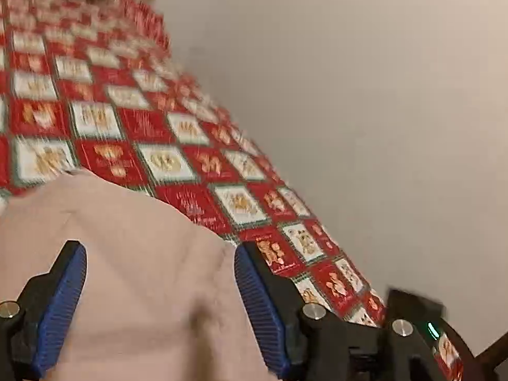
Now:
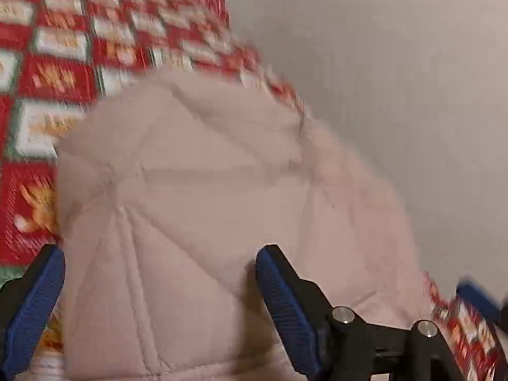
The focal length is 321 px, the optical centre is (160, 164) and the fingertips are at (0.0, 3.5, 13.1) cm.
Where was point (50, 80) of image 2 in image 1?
out of view
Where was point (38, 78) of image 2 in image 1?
out of view
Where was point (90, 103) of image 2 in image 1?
[3, 187]
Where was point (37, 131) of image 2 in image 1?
out of view
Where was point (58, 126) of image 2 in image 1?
out of view
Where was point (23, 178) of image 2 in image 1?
out of view
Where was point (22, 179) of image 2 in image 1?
out of view
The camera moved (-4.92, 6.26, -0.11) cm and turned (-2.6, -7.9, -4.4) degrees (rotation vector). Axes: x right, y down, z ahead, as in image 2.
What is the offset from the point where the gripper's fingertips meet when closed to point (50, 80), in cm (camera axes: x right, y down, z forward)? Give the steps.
Same point in image 1: out of view, so can't triangulate
Estimated depth ≈ 33.3 cm
Right of the camera ≈ -12.2 cm
Down from the camera ≈ -9.3 cm
From the fingertips = (right, down, depth) - fingertips = (-12.2, -9.3, 33.3) - (0.0, 3.5, 13.1) = (-12.2, -12.8, 20.2) cm
Would closing now pinch that exact spot? no
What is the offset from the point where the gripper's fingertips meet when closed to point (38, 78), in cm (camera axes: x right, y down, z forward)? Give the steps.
Same point in image 1: out of view, so can't triangulate
Estimated depth ≈ 32.6 cm
Right of the camera ≈ -13.4 cm
Down from the camera ≈ -9.4 cm
From the fingertips = (right, down, depth) - fingertips = (-13.4, -9.4, 32.6) - (0.0, 3.5, 13.1) = (-13.4, -12.9, 19.5) cm
Would closing now pinch that exact spot? no
